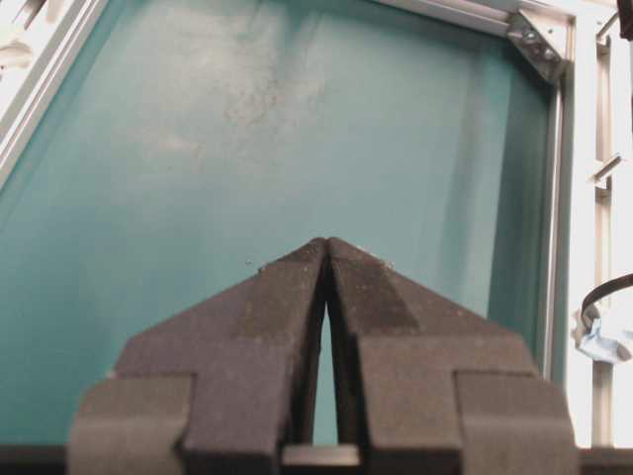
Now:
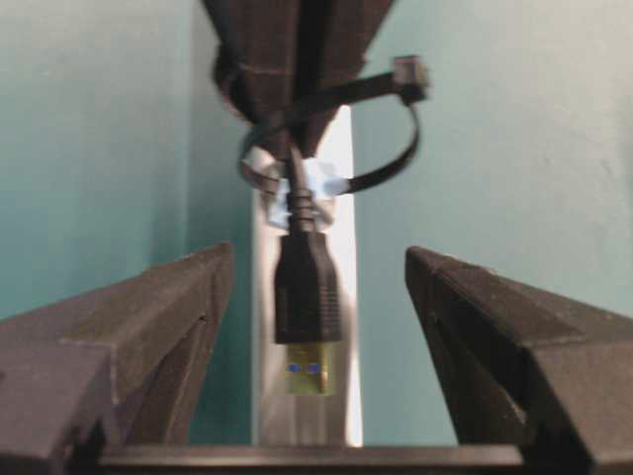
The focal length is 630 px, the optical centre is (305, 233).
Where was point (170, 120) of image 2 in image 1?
[476, 257]
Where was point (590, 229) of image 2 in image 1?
out of view
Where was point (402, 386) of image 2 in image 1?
out of view
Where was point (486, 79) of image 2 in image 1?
out of view
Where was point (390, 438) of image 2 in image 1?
out of view
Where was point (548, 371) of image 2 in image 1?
on the gripper
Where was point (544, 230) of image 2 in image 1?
out of view
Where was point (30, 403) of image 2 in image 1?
on the gripper
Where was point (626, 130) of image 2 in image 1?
out of view
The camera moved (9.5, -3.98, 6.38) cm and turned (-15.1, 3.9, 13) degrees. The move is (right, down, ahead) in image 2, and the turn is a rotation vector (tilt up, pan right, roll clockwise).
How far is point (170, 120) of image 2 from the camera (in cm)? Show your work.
Same point in image 1: (476, 257)
Lens distortion: small
With the camera's turn undone = (476, 257) rotated by (15.1, -3.9, -13) degrees = (418, 55)
Disparity in x = 418 − 170 = 248 px
Pixels from centre = 418 − 305 = 113 px
Depth = (focal length × move right − pixels from centre × move ahead) ÷ disparity = (630 × 9.5 − 113 × 6.38) ÷ 248 = (5985 − 720.94) ÷ 248 = 5264.06 ÷ 248 = 21.2 cm
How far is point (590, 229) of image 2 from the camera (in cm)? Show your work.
Same point in image 1: out of view, so can't triangulate
Estimated depth ≈ 22.4 cm
